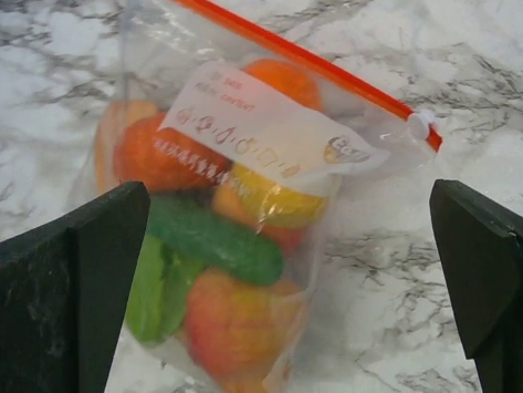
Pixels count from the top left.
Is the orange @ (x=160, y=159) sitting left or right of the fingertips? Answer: left
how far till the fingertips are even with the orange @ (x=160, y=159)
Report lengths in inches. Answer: approx. 3.8 inches
